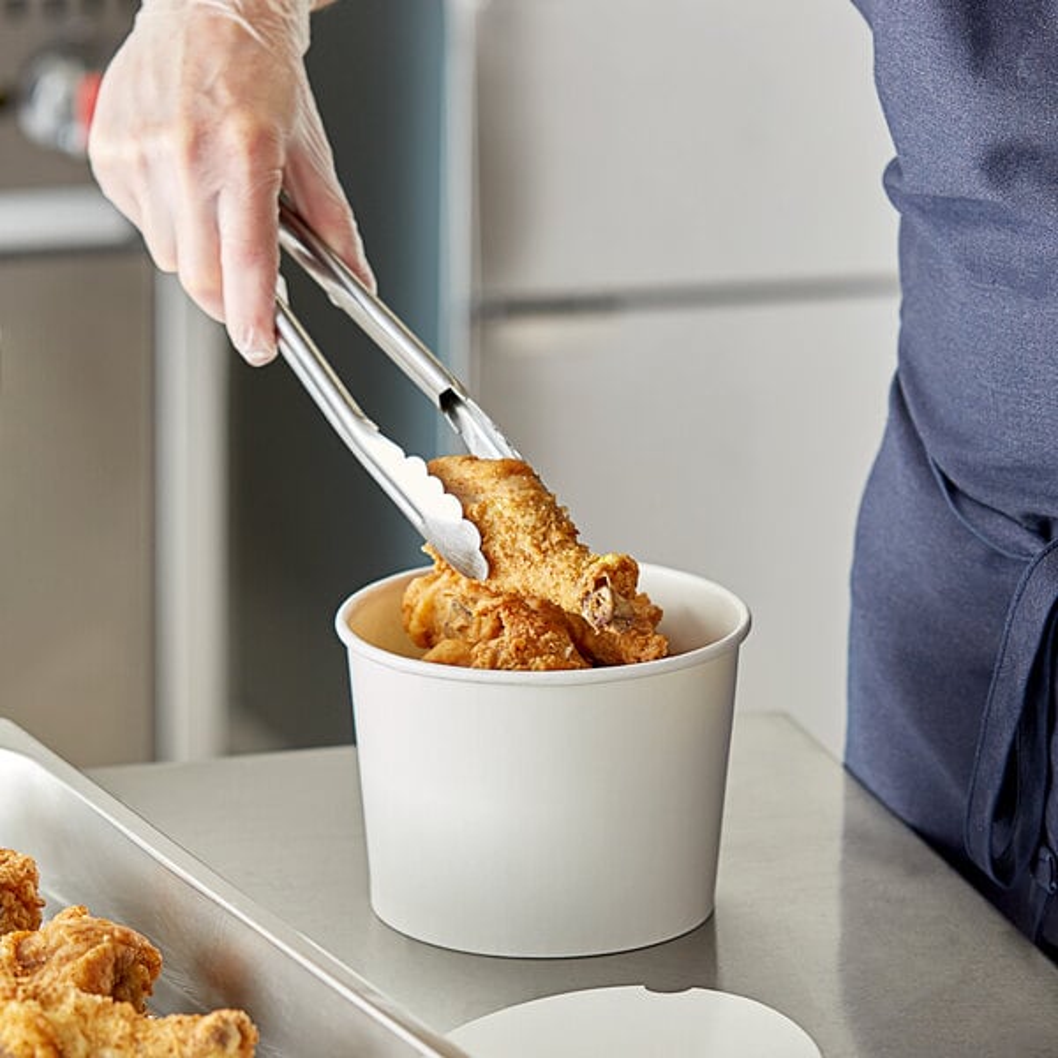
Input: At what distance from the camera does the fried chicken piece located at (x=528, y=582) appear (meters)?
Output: 1.35 metres
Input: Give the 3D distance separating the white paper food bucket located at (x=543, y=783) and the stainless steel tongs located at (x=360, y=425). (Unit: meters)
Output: 0.18 metres
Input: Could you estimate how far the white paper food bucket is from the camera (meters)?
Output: 1.31 metres
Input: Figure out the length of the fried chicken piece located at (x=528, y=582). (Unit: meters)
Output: 0.12 metres
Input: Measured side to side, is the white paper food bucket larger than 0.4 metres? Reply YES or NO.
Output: NO
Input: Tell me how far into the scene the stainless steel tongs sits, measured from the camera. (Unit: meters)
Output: 1.37 metres
